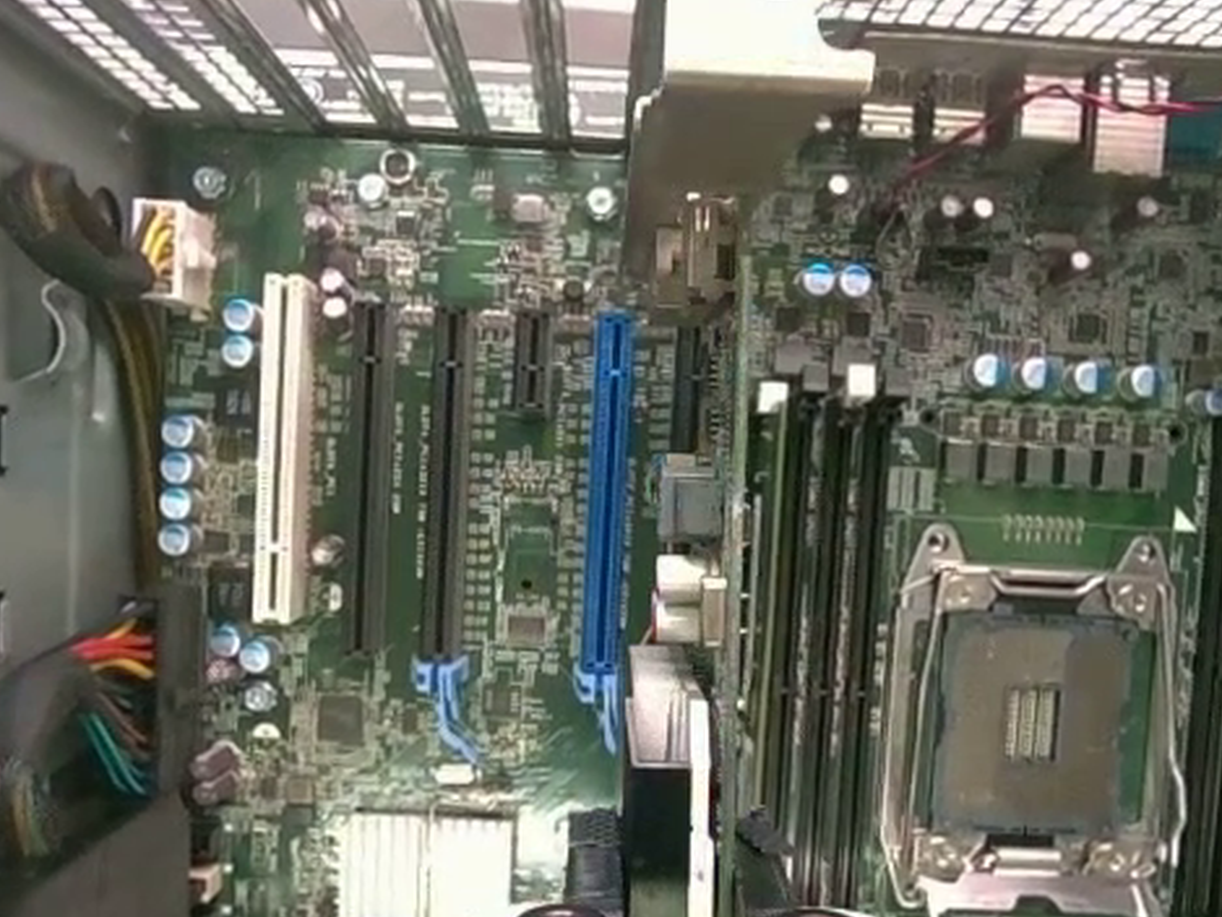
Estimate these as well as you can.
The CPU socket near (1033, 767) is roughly 7.8 cm across.
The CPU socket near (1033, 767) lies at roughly 27.2 cm from the camera.
